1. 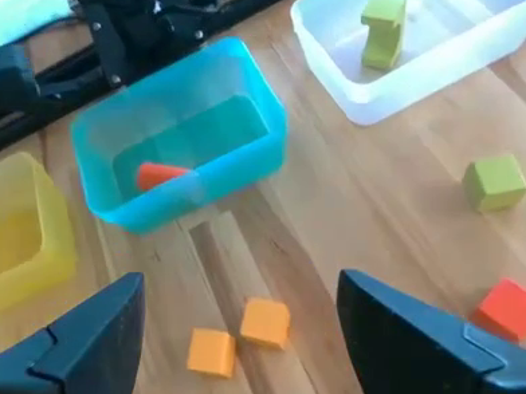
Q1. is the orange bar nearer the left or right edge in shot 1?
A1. Left.

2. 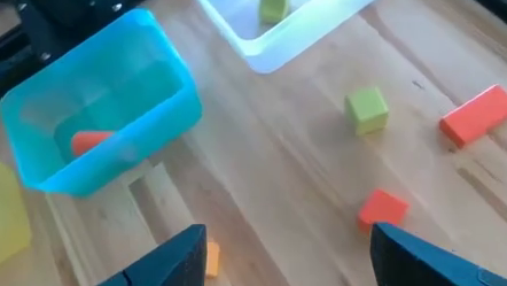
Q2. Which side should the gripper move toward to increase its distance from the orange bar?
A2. Left.

